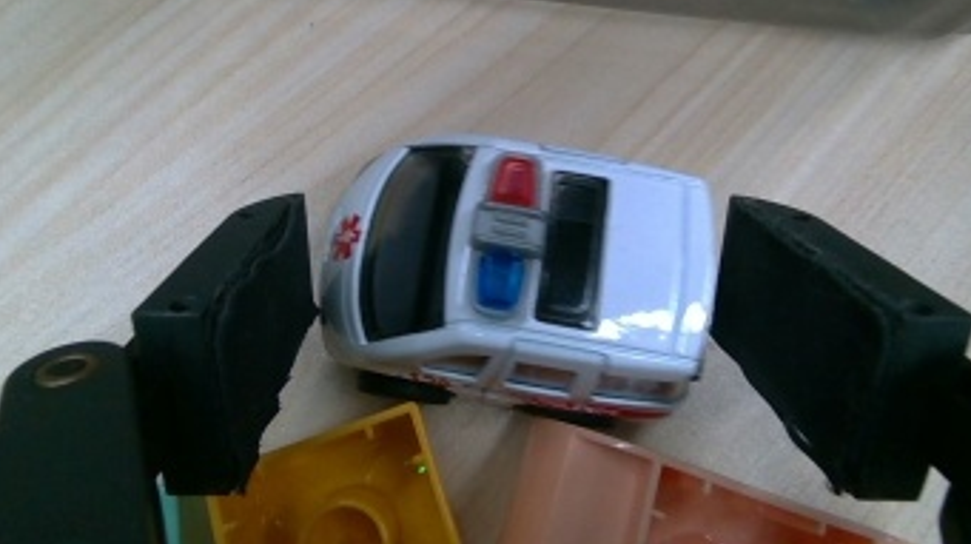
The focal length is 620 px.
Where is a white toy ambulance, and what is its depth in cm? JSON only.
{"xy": [528, 272], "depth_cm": 7.6}
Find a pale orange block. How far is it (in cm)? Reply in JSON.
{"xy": [627, 497], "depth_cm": 8.9}
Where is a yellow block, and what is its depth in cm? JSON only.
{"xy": [343, 497], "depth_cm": 8.7}
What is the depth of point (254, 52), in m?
0.135
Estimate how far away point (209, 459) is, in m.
0.066
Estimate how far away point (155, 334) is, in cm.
6.2
